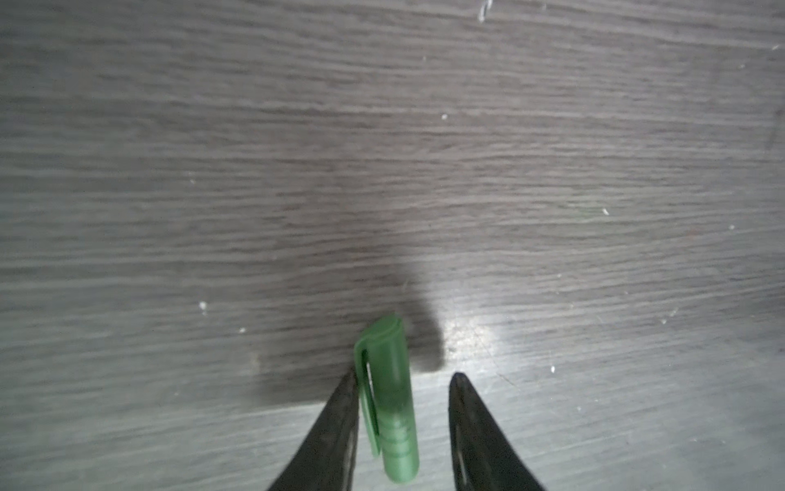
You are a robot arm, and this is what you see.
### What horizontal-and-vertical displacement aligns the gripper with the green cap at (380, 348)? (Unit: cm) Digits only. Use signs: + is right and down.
[-0.6, -2.1]

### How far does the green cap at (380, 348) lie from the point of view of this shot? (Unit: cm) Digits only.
8.4

